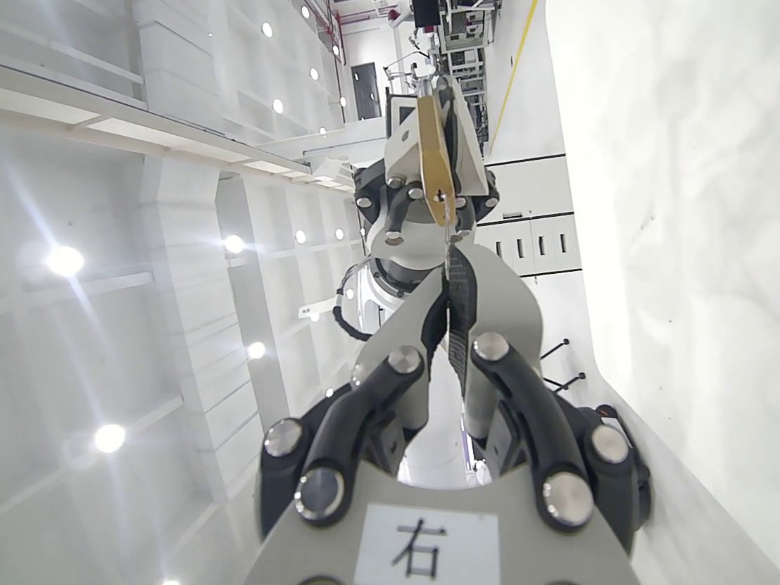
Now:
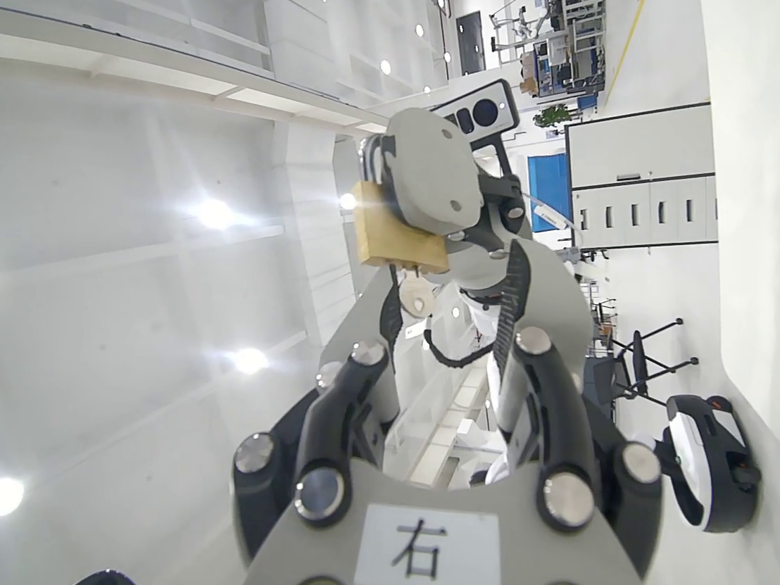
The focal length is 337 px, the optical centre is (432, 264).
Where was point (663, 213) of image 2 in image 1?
[543, 246]
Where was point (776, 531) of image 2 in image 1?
[671, 522]
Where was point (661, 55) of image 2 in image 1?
[526, 115]
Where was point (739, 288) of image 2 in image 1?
[607, 303]
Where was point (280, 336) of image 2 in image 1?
[149, 405]
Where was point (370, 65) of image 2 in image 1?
[261, 103]
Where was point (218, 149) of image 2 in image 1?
[73, 184]
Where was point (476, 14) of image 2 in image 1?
[371, 65]
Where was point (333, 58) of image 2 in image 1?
[218, 93]
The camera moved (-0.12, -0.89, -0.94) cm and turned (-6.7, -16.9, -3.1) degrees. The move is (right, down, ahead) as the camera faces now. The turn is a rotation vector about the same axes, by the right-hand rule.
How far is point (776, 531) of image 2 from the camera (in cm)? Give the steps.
Match in image 1: (671, 522)
Lens distortion: too large to triangulate
Depth by eye ~ 138.0 cm
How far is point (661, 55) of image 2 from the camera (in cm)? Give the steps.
Match in image 1: (526, 115)
Lens distortion: too large to triangulate
Depth by eye ~ 291.0 cm
